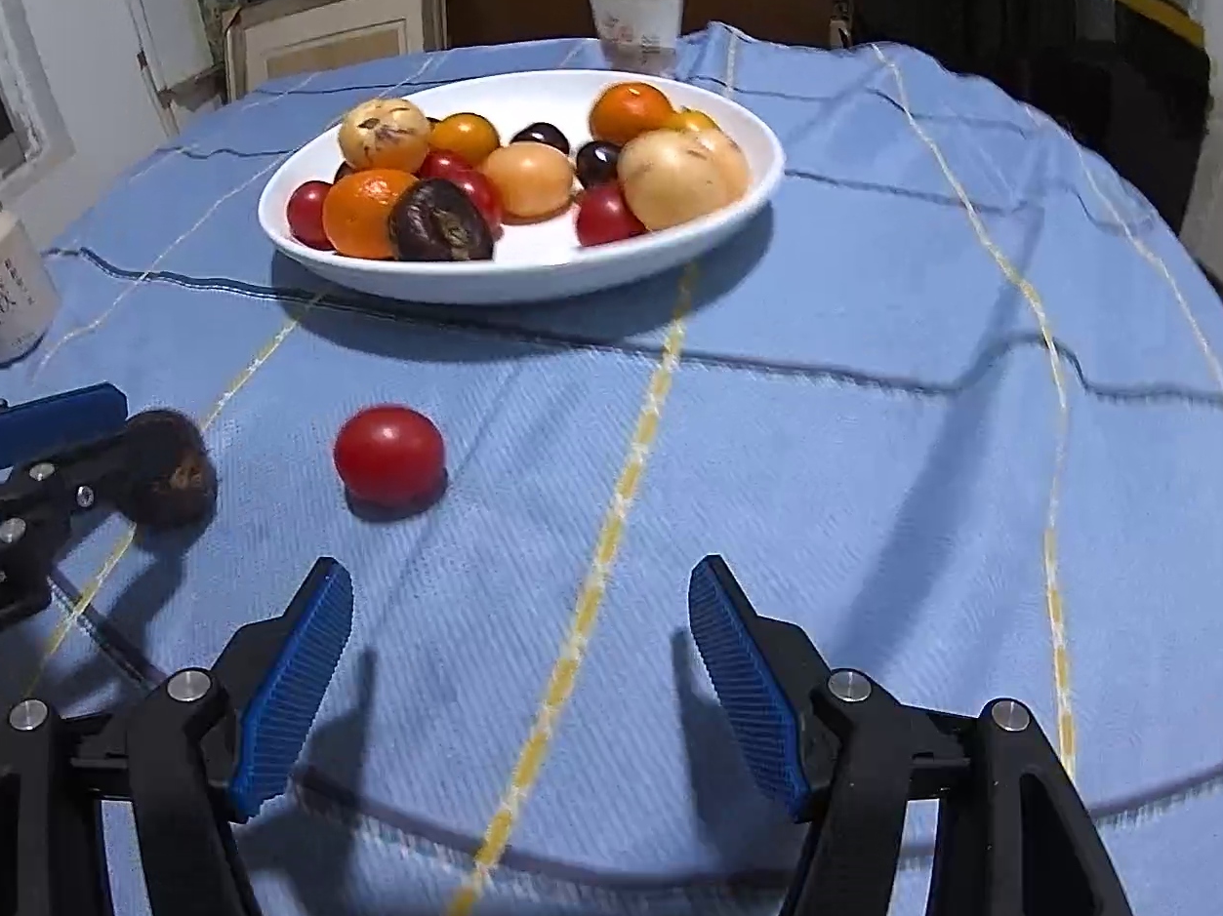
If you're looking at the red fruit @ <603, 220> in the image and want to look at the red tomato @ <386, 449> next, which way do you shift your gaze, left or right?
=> Left
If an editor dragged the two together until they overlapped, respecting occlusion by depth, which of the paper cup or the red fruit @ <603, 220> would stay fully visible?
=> The red fruit
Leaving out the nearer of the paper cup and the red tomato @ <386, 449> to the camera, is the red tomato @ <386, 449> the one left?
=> No
